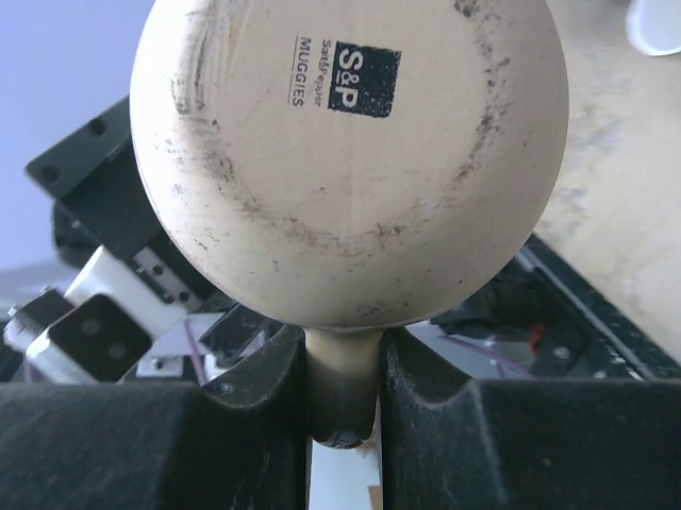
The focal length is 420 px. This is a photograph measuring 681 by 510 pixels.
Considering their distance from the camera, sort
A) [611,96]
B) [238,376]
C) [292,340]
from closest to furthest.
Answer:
[238,376] → [292,340] → [611,96]

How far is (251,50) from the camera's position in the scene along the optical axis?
0.079m

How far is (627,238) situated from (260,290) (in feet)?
1.531

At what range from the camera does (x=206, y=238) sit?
0.089 meters

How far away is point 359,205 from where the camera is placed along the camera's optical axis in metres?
0.084

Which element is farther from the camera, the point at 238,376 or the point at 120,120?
the point at 120,120

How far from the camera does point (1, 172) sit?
604 mm

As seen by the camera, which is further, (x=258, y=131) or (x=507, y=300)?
(x=507, y=300)

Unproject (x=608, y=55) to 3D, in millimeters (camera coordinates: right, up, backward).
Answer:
(296, 233, -469)

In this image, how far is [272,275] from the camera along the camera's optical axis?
0.291 feet

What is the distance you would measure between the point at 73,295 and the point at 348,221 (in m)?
0.198

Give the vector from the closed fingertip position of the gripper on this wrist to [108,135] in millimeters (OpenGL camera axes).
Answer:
(-113, 76, -47)

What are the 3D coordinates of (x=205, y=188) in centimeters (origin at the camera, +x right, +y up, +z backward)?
(-2.9, 1.5, -8.4)

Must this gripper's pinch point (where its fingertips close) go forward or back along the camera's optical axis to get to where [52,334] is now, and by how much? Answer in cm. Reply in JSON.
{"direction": "forward", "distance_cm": 4.8}

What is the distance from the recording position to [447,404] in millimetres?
44

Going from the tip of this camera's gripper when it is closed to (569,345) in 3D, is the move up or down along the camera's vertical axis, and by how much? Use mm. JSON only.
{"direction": "down", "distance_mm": 85}

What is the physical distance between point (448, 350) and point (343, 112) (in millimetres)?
745

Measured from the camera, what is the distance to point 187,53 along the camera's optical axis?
0.079m

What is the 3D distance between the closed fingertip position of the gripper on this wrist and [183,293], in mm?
124

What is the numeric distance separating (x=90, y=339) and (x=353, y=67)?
20.0 centimetres

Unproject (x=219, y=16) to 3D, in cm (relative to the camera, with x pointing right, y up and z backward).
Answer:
(-2.4, 4.6, -7.8)

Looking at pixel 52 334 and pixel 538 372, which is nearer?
pixel 52 334

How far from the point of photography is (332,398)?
0.112 metres

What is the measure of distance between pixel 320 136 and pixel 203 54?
2.7 centimetres

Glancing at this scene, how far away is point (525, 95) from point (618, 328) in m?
0.453

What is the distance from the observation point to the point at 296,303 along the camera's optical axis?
0.304 feet

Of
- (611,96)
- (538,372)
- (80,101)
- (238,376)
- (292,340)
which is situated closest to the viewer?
(238,376)
